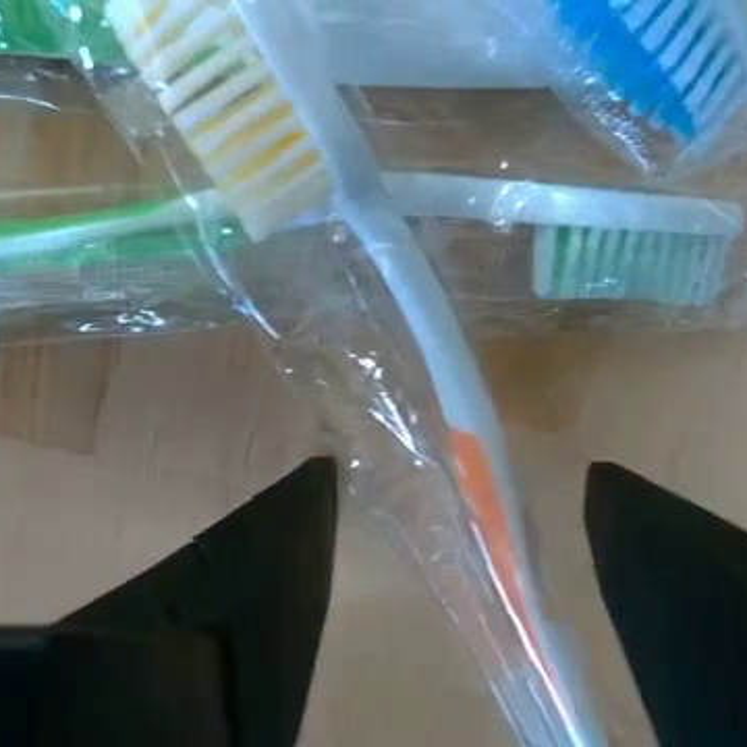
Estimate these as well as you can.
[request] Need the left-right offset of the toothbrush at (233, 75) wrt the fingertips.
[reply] Left: 2.7 centimeters
